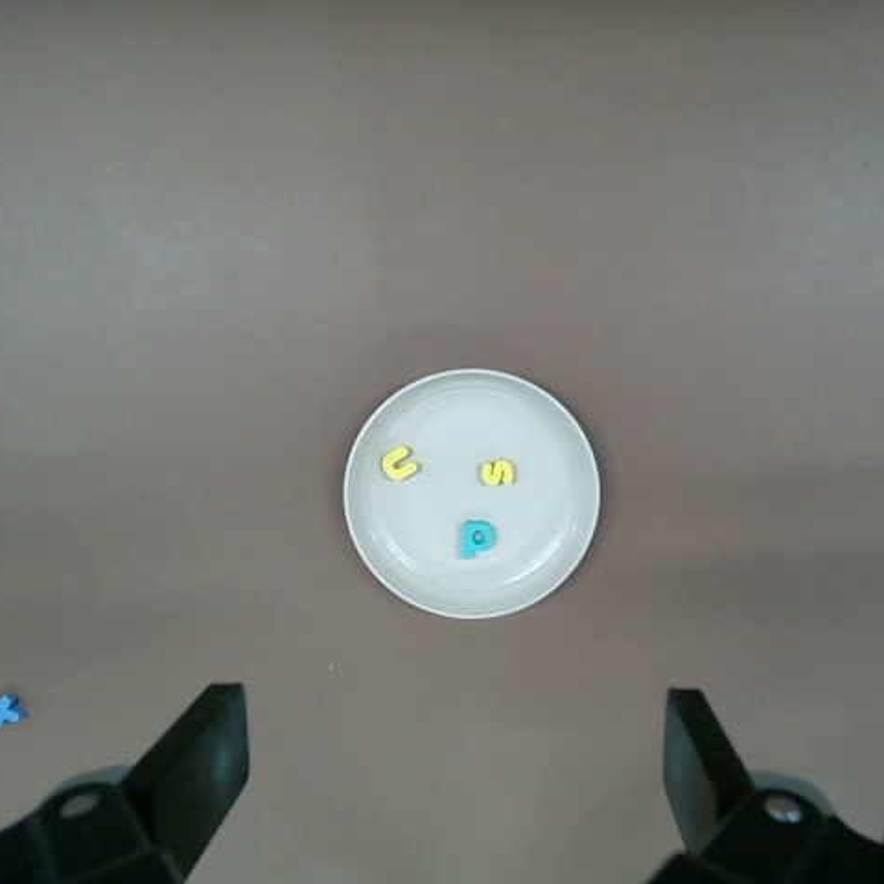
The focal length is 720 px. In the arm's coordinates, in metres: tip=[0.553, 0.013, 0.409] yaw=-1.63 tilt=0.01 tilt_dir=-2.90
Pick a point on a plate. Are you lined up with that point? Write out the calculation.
Plate: pixel (470, 470)
Going straight down, the gripper lands at: (488, 455)
Gap right in the picture: about -0.014 m
Gap up in the picture: about -0.013 m
Picture right, in the arm's axes = (cos(yaw), sin(yaw)) = (cos(-1.63), sin(-1.63)) = (-0.059, -0.998)
Picture up, in the arm's axes = (-sin(yaw), cos(yaw)) = (0.998, -0.059)
Move = gap right * picture right + gap up * picture up = -0.014 * (-0.059, -0.998) + (-0.013) * (0.998, -0.059) = (-0.012, 0.015) m
New position = tip + move = (0.553, 0.013) + (-0.012, 0.015) = (0.541, 0.028) m
Length of the move = sqrt((-0.012)^2 + 0.015^2) = 0.019 m
Lined up (within 0.02 m)? 0.019 < 0.02, so yes
